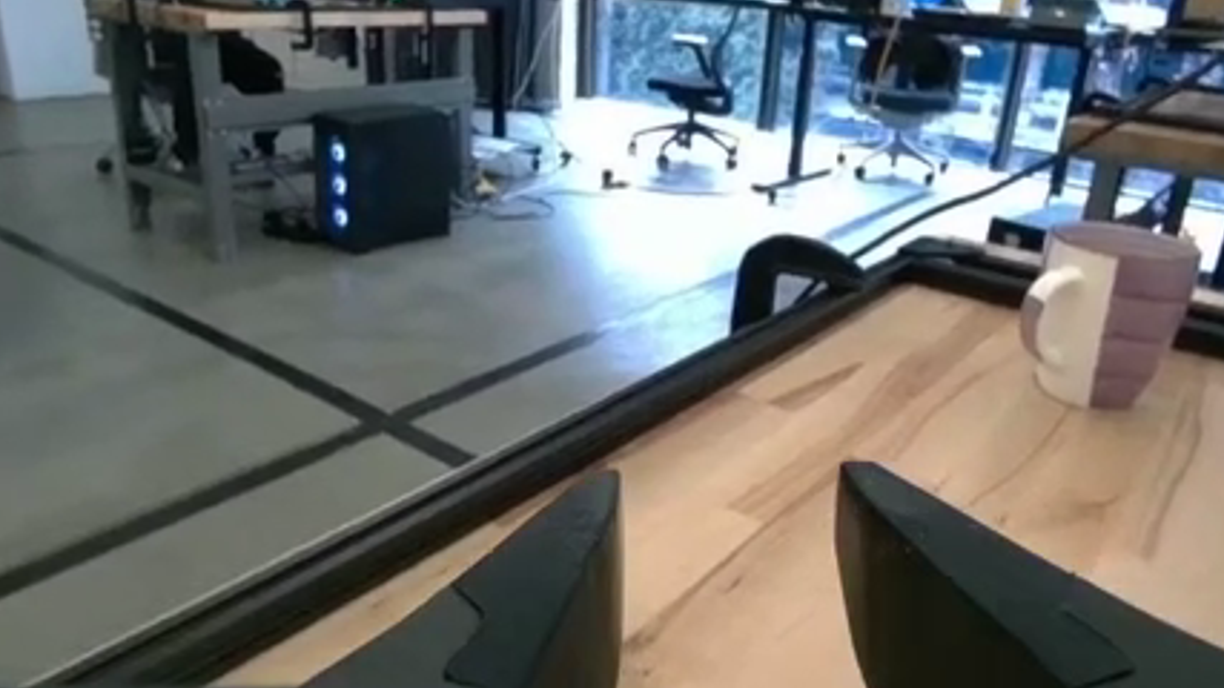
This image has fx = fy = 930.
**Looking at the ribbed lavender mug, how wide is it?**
~0.10 metres

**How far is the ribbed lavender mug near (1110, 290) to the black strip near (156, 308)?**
~2.78 metres

